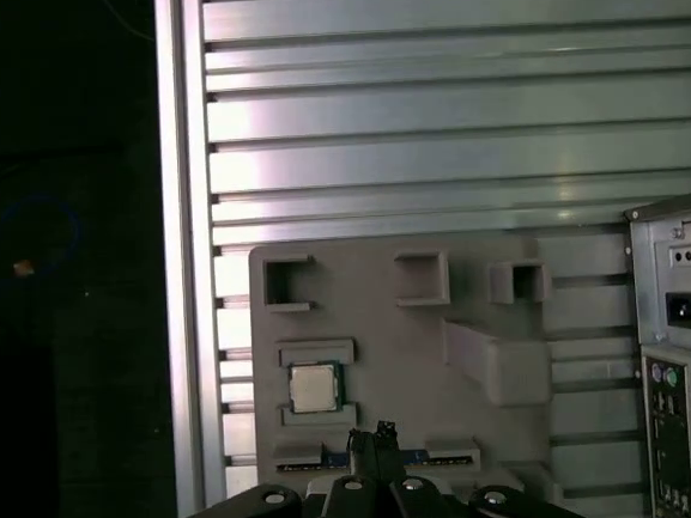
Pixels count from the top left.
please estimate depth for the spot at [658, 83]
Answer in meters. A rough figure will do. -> 0.37m
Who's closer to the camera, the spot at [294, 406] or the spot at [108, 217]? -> the spot at [294, 406]
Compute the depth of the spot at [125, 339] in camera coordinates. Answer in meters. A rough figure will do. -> 1.21m
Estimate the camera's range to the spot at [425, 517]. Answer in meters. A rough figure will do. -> 0.09m
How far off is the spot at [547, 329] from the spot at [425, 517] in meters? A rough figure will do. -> 0.30m
